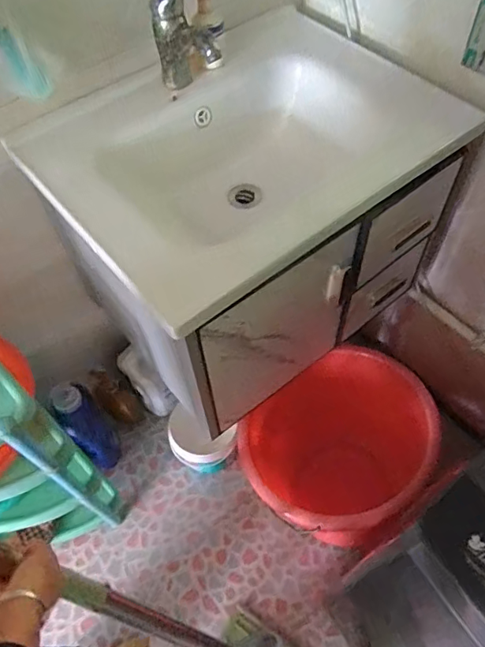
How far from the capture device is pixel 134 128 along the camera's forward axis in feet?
2.661

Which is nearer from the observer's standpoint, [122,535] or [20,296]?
[20,296]

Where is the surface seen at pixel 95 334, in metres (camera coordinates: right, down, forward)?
(-0.355, 0.029, 1.200)

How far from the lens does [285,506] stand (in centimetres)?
91.2

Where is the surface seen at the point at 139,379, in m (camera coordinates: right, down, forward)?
(-0.255, 0.142, 1.233)

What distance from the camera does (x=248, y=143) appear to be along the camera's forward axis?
35.01 inches

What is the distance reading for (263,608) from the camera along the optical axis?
1.131m

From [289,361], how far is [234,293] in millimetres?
342

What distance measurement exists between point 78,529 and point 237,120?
0.956 m

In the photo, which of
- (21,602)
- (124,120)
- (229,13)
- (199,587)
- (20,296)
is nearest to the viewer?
(21,602)

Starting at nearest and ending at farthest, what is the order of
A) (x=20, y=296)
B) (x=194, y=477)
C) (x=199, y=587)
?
(x=20, y=296) → (x=199, y=587) → (x=194, y=477)

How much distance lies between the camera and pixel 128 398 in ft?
4.343

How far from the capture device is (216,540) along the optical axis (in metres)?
1.216

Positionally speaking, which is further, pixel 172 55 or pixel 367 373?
pixel 367 373

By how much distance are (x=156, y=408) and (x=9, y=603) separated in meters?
0.903

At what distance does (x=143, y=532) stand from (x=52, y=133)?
93.0 cm

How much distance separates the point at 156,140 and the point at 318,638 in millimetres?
1079

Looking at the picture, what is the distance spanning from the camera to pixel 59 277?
42.16 inches

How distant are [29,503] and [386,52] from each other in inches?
44.59

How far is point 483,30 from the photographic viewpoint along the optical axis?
75.0 centimetres

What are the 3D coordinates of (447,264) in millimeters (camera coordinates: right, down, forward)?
(437, -124, 1058)

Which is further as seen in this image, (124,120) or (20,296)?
(20,296)

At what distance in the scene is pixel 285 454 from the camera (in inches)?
46.30
